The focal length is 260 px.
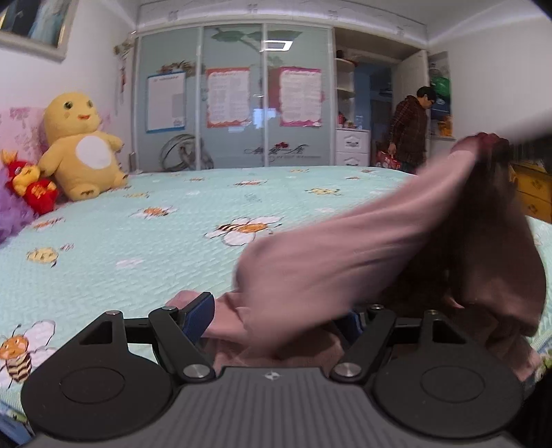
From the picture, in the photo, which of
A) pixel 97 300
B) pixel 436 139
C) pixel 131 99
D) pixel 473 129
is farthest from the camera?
pixel 436 139

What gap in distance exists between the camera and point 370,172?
144.8 cm

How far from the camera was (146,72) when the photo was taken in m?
2.014

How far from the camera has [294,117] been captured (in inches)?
92.44

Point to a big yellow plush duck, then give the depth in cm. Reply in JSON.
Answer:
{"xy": [83, 144], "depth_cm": 92.6}

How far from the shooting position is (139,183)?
47.76 inches

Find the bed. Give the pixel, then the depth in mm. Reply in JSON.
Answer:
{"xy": [145, 241], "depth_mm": 478}

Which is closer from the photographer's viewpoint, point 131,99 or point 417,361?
point 417,361

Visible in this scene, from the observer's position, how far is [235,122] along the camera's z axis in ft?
7.635

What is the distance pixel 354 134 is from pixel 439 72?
4.685 feet

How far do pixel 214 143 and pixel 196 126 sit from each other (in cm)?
25.3

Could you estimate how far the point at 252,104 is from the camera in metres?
2.282

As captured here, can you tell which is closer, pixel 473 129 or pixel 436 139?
pixel 473 129

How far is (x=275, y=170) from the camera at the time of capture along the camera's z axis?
1443 millimetres

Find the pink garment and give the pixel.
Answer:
(345, 265)

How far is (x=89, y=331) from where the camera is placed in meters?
0.072

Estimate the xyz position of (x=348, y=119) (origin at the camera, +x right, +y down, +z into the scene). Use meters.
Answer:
(0.903, -1.341, 2.715)

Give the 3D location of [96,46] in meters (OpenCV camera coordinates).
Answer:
(-1.386, -1.480, 1.244)

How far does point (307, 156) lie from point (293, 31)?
54.57 inches

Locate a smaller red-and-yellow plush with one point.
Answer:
(31, 182)

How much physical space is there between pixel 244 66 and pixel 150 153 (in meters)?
1.282
